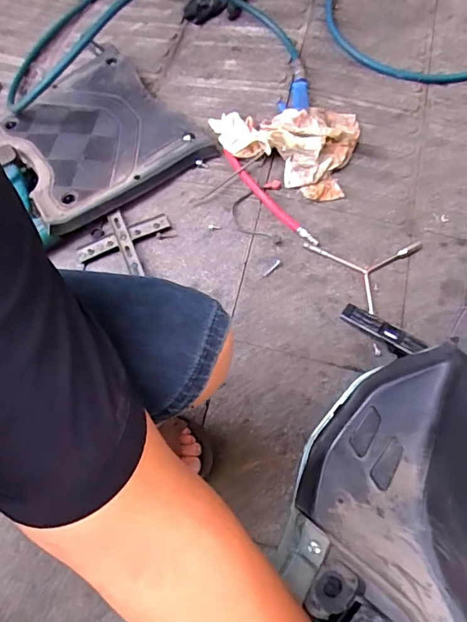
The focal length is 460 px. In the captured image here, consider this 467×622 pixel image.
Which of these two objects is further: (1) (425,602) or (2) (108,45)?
(2) (108,45)

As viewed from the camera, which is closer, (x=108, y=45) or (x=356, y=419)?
(x=356, y=419)

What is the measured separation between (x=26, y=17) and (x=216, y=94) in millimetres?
558

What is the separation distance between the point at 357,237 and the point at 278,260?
167 millimetres

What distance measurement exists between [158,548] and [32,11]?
1.353 meters

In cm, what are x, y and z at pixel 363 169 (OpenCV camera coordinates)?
(26.6, -28.9, 94.0)

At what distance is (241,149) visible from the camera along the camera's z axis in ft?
2.986

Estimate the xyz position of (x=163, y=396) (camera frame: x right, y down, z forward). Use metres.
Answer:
(-0.049, 0.060, 0.321)

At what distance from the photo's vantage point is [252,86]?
1.022m

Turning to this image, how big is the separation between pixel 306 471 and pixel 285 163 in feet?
2.226

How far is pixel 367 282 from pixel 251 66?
559 mm

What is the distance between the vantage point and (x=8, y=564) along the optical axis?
0.686 metres

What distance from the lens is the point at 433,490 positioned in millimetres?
341

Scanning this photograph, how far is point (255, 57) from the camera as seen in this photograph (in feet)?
3.439

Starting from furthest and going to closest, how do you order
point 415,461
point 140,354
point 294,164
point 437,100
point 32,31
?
point 32,31, point 437,100, point 294,164, point 415,461, point 140,354

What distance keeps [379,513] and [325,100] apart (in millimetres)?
879

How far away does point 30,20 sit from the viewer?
1.148m

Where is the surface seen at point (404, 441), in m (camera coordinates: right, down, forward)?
(0.137, 0.104, 0.370)

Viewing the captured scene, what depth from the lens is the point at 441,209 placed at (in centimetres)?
91.1

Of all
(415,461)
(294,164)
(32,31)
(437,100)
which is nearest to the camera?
(415,461)

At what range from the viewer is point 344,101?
985 mm

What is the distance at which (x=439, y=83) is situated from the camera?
40.56 inches

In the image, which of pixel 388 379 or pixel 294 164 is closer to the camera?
pixel 388 379
